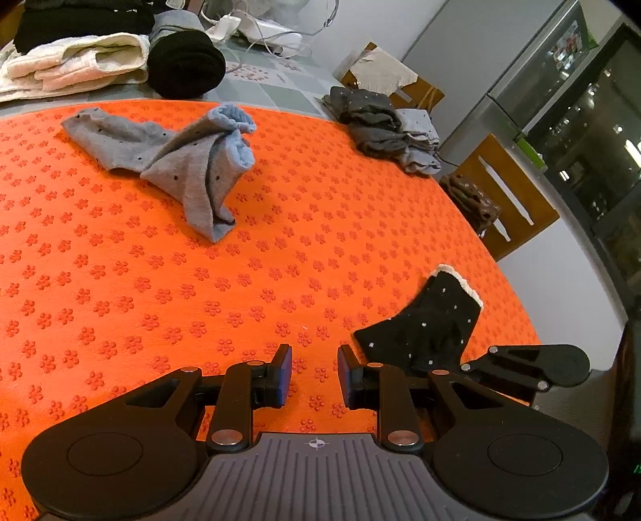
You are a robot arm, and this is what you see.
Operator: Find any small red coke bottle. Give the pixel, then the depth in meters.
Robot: No small red coke bottle in view, so I can't say.
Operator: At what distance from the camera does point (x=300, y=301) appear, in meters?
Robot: About 0.241 meters
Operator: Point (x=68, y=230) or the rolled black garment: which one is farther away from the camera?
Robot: The rolled black garment
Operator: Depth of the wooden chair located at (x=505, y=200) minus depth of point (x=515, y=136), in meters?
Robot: About -0.357 meters
